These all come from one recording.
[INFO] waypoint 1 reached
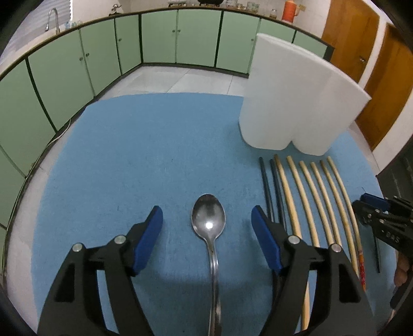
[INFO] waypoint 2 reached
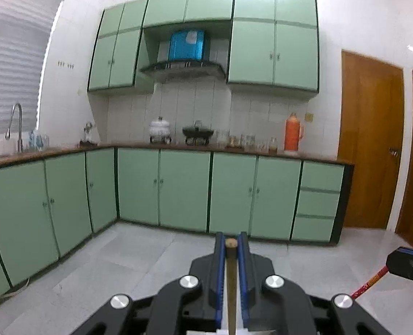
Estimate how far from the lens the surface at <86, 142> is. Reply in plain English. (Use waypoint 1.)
16.9 centimeters.
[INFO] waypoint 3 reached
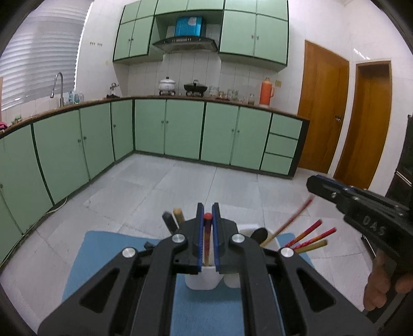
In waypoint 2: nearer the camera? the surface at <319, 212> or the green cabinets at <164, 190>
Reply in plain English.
It's the surface at <319, 212>.
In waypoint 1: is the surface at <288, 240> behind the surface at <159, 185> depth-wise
no
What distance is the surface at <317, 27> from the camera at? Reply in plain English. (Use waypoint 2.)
155.6 centimeters, roughly.
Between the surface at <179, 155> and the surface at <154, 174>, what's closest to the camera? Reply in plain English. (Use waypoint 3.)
the surface at <154, 174>
